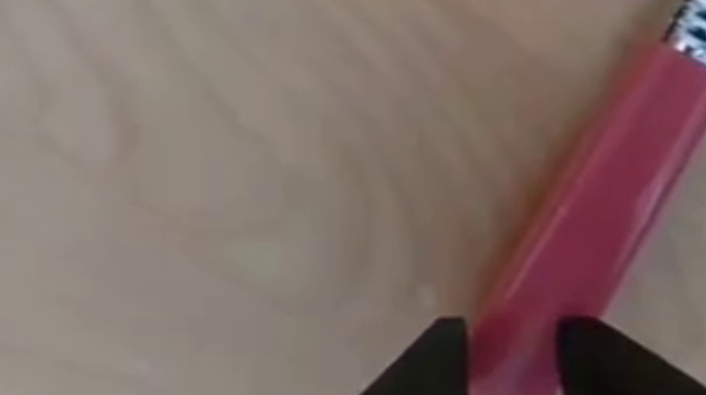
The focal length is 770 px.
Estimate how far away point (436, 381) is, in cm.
8.1
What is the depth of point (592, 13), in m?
0.10
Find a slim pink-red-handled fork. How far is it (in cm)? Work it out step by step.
Location: (561, 278)
Endpoints: (598, 117), (684, 166)
Apparent size = √((684 - 598)² + (166 - 117)²) = 99 px
Actual size ≈ 1.2 cm
Depth = focal length · actual size / apparent size = 770 · 1.2 / 99 = 9.3 cm
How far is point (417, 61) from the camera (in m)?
0.10
